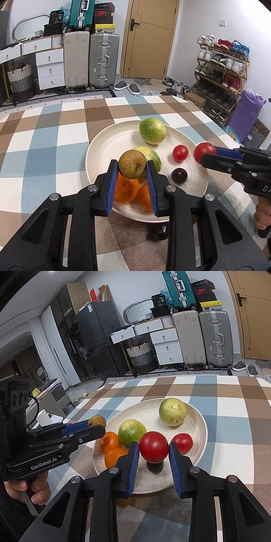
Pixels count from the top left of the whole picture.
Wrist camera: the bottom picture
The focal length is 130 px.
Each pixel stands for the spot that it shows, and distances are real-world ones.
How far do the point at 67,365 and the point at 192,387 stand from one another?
3203 millimetres

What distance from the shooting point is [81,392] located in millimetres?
2464

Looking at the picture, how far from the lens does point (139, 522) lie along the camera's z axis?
0.364ft

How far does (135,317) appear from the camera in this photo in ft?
5.785

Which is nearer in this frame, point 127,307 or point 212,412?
point 212,412

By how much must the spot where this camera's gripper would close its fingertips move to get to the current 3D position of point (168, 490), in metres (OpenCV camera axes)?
(0.021, 0.064, 0.013)

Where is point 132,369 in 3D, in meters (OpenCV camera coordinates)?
(-0.066, -0.635, 2.128)

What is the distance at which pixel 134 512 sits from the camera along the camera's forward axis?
126 millimetres

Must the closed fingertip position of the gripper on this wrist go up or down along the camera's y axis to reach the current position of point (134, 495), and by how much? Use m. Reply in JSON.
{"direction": "down", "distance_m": 0.078}

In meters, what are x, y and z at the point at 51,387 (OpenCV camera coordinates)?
(-1.211, -0.288, 1.526)

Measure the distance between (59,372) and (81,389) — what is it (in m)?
1.095

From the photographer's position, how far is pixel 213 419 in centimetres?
20.3

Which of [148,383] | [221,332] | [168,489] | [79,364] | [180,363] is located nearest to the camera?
[168,489]

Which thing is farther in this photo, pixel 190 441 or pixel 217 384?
pixel 217 384

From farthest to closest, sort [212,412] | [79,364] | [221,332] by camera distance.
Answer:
[79,364], [221,332], [212,412]

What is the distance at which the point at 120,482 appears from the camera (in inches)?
2.81

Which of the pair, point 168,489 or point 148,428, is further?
point 148,428

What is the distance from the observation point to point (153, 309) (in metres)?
1.264

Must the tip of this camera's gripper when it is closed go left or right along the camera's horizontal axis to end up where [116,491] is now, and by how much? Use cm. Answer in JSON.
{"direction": "left", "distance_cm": 3.3}

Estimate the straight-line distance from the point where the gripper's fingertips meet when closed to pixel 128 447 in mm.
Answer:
78

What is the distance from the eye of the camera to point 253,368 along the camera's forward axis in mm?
899

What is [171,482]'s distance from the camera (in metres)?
0.127

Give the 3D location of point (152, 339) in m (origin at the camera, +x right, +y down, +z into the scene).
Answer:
(0.194, -0.869, 1.499)

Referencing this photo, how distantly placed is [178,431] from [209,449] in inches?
2.56

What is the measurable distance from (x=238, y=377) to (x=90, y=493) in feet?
1.362

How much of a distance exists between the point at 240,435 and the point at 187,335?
1.477 meters

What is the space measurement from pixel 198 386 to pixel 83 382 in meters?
3.121
